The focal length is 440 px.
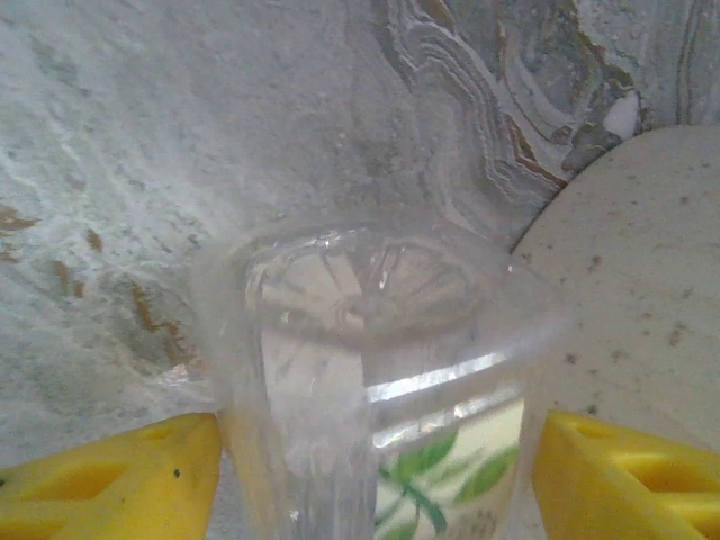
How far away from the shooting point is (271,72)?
0.313ft

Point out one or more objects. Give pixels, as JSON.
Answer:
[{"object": "clear plastic bottle", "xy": [339, 338]}]

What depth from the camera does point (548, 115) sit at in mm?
141

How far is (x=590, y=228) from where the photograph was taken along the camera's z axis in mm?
138

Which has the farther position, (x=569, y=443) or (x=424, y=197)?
(x=424, y=197)

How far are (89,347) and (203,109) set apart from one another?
2.22 inches

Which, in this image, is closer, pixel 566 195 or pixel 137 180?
pixel 137 180

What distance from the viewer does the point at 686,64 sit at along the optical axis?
0.557ft

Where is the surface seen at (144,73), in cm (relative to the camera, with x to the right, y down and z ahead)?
(-4.3, -3.8, 8.4)

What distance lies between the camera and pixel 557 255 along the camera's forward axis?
141 mm

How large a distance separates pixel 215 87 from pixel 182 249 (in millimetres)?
35

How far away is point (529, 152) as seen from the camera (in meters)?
0.142

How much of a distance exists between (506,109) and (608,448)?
98 millimetres

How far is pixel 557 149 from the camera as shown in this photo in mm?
148

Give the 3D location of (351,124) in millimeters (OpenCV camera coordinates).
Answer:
(-3, -36, 109)

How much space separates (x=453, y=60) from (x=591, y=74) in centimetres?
5.9

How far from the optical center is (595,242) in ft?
0.442
